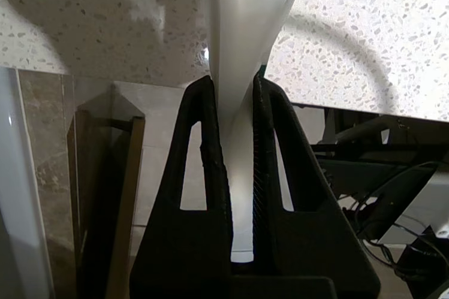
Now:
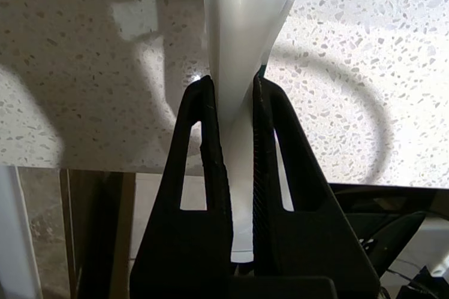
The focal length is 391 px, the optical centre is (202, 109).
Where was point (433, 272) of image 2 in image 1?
[438, 233]
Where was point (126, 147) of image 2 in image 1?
[130, 53]
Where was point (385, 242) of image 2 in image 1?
[391, 196]
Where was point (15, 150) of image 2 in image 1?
[17, 49]
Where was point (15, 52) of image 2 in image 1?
out of view
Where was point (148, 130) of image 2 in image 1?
[154, 33]
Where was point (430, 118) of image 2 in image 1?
out of view
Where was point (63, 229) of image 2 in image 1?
[68, 178]
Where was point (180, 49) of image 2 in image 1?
out of view
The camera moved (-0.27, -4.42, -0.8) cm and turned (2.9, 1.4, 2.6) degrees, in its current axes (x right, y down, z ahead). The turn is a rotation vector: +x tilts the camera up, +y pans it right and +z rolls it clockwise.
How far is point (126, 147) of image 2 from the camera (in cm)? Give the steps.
Match in image 1: (130, 53)
Lens distortion: small
Without the rotation = (130, 53) rotated by (-2.9, -1.4, -2.6) degrees = (118, 76)
Shift in y = 76 − 147 = -71 px
Pixels from centre = 76 − 109 = -33 px
Depth = (focal length × move down − pixels from centre × move ahead) / shift = (391 × (-4.42) − (-33) × (-0.8)) / (-71) = (-1728.22 − 26.4) / (-71) = -1754.62 / (-71) = 24.7 cm
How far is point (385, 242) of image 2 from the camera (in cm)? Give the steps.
Match in image 1: (391, 196)
Lens distortion: small
Without the rotation = (391, 196) rotated by (-2.9, -1.4, -2.6) degrees = (386, 207)
Shift in y = 207 − 242 = -35 px
Pixels from centre = 207 − 109 = 98 px
Depth = (focal length × move down − pixels from centre × move ahead) / shift = (391 × (-4.42) − 98 × (-0.8)) / (-35) = (-1728.22 − (-78.4)) / (-35) = -1649.82 / (-35) = 47.1 cm
